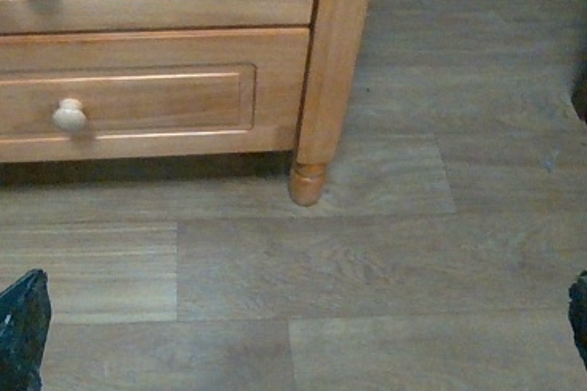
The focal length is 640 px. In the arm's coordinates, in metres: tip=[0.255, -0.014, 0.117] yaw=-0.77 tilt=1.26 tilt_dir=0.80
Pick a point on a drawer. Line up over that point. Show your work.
Drawer: pixel (174, 92)
Where the gripper would land: below the image
Gap right in the image ≈ -0.064 m
Gap up in the image ≈ 0.321 m
Image right, in the arm's axes = (cos(yaw), sin(yaw)) = (cos(-0.77), sin(-0.77)) = (0.718, -0.696)
Image up, in the arm's axes = (-sin(yaw), cos(yaw)) = (0.696, 0.718)
Move = gap right * image right + gap up * image up = -0.064 * (0.718, -0.696) + 0.321 * (0.696, 0.718) = (0.177, 0.275) m
Target = tip + move = (0.255, -0.014) + (0.177, 0.275) = (0.432, 0.261) m
Length of the move = sqrt(0.177^2 + 0.275^2) = 0.327 m
Lined up before moving (within 0.02 m)? 0.327 >= 0.02, so no
